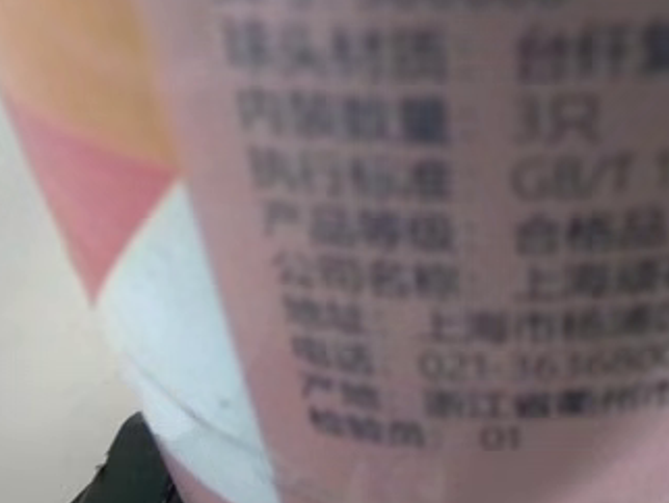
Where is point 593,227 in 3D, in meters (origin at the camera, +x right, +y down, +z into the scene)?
(0.014, -0.001, 0.042)

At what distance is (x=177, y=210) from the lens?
49mm

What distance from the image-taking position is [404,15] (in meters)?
0.04

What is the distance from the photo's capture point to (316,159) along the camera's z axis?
0.04m

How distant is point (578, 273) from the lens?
4.3 centimetres

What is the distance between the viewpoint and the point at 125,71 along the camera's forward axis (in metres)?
0.04

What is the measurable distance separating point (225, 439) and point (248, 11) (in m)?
0.03

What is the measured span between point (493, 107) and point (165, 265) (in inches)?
0.91

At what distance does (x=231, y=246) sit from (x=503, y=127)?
0.02m

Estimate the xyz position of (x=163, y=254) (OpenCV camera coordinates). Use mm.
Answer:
(-10, 0, 51)

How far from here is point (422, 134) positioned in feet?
0.13

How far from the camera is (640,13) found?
0.04 meters

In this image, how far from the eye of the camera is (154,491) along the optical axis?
6.8 cm

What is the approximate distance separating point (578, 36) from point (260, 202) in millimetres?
19

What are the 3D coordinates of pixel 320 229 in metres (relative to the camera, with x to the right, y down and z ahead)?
(-0.001, -0.001, 0.045)

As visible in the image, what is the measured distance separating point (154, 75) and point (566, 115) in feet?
0.07

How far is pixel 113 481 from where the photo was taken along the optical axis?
0.232 feet
